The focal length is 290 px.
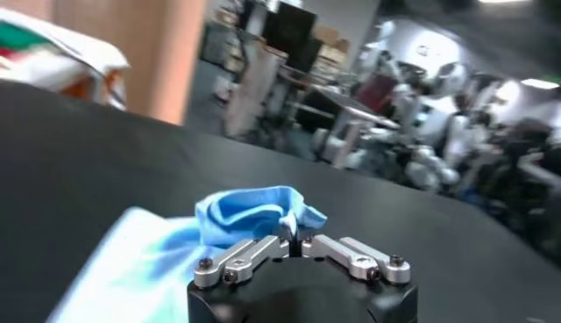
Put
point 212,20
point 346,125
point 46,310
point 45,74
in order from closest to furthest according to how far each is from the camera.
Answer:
point 46,310 → point 45,74 → point 346,125 → point 212,20

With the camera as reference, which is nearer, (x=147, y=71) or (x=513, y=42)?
(x=147, y=71)

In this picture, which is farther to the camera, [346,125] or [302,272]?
[346,125]

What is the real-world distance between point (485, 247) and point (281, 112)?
1.886m

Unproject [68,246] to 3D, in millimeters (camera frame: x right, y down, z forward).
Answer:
(-202, 79, 272)

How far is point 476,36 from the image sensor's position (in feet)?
19.368

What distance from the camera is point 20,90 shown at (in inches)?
19.20

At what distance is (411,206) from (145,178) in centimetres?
56.9

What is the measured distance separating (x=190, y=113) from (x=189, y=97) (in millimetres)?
498

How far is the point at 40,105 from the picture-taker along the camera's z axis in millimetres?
469

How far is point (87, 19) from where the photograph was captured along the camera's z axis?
4.756 feet

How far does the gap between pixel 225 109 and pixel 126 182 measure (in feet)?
9.974

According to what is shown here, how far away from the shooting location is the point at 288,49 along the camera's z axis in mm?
2145

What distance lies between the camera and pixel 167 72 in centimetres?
162.1

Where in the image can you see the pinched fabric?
(255,213)

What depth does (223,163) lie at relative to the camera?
520 millimetres

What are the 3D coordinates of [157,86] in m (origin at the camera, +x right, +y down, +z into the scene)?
(-0.760, -0.467, 1.763)

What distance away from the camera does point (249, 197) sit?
25.7 centimetres
